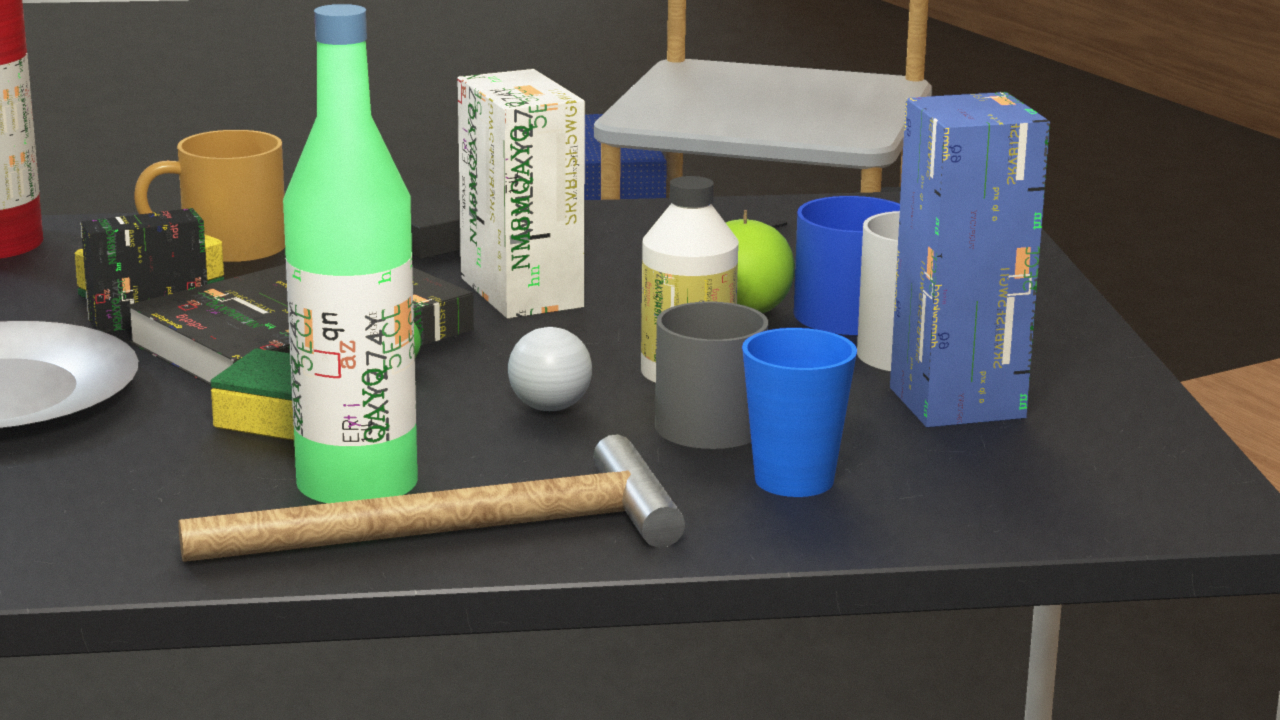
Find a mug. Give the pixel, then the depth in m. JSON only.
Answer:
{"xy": [229, 189], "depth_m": 1.829}

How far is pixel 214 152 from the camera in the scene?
1.895 metres

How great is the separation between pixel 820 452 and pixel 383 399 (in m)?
0.271

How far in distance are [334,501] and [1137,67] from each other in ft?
13.660

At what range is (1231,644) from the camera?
2.882 metres

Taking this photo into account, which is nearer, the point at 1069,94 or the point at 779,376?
the point at 779,376

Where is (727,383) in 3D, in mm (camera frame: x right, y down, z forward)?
(57, 15, 1507)

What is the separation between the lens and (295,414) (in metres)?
1.438

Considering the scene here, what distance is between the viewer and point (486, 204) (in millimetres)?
1744

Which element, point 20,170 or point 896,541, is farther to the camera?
point 20,170

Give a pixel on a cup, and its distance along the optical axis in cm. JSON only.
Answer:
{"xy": [797, 407], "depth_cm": 142.5}

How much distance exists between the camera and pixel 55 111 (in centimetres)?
504.7

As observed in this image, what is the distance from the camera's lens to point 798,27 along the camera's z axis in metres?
5.838

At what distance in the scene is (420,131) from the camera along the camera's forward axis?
493.7cm

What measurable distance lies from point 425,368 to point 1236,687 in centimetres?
147.8

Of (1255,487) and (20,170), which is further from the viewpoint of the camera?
(20,170)

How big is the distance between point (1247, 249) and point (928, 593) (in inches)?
121.22

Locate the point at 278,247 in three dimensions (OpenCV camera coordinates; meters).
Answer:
(-0.290, -0.090, 1.873)

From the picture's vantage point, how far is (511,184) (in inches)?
67.02
